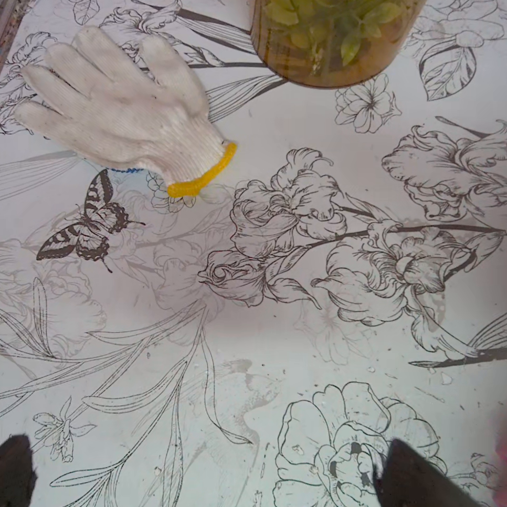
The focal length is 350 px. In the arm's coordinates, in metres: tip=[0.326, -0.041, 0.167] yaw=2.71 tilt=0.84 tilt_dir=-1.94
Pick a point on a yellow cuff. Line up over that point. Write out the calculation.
Yellow cuff: pixel (180, 189)
Where the gripper would land: (224, 426)
Offset right in the picture ≈ -0.031 m
Offset up in the picture ≈ 0.158 m
Picture right, in the arm's axes = (cos(yaw), sin(yaw)) = (cos(2.71), sin(2.71)) = (-0.908, 0.418)
Picture up, in the arm's axes = (-sin(yaw), cos(yaw)) = (-0.418, -0.908)
Move = offset right × picture right + offset up × picture up = -0.031 × (-0.908, 0.418) + 0.158 × (-0.418, -0.908) = (-0.038, -0.156) m
New position = tip + move = (0.326, -0.041) + (-0.038, -0.156) = (0.288, -0.197) m
Distance to move = √((-0.038)² + (-0.156)²) = 0.161 m
Lined up to begin with (within 0.02 m)? 0.161 ≥ 0.02, so no
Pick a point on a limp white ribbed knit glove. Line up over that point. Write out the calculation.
Limp white ribbed knit glove: pixel (131, 122)
Where the gripper would land: (224, 426)
Offset right in the picture ≈ -0.078 m
Offset up in the picture ≈ 0.232 m
Picture right, in the arm's axes = (cos(yaw), sin(yaw)) = (cos(2.71), sin(2.71)) = (-0.908, 0.418)
Picture up, in the arm's axes = (-sin(yaw), cos(yaw)) = (-0.418, -0.908)
Move = offset right × picture right + offset up × picture up = -0.078 × (-0.908, 0.418) + 0.232 × (-0.418, -0.908) = (-0.026, -0.243) m
New position = tip + move = (0.326, -0.041) + (-0.026, -0.243) = (0.300, -0.284) m
Distance to move = √((-0.026)² + (-0.243)²) = 0.244 m
Lined up to begin with (within 0.02 m)? 0.244 ≥ 0.02, so no
